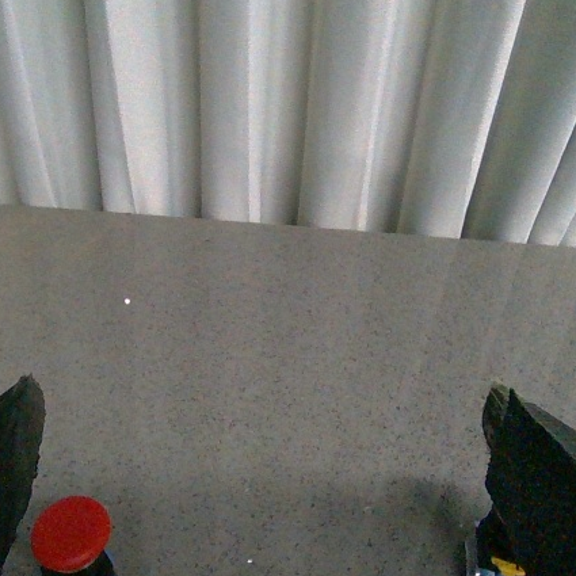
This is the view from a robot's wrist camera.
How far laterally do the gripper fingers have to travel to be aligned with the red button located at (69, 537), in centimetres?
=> Left by 7.6 centimetres.
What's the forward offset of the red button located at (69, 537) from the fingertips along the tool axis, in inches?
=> Roughly 3.4 inches.
